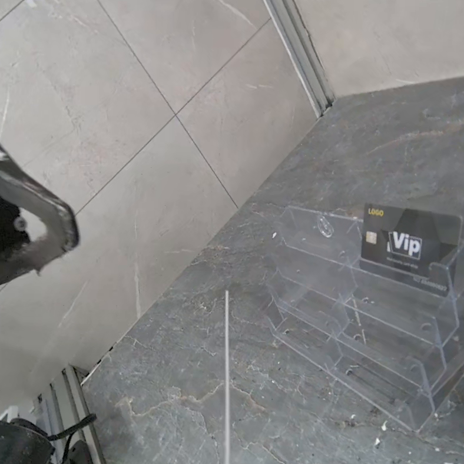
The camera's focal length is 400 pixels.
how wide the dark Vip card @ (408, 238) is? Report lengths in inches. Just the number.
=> 2.9
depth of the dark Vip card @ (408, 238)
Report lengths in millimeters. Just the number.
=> 305
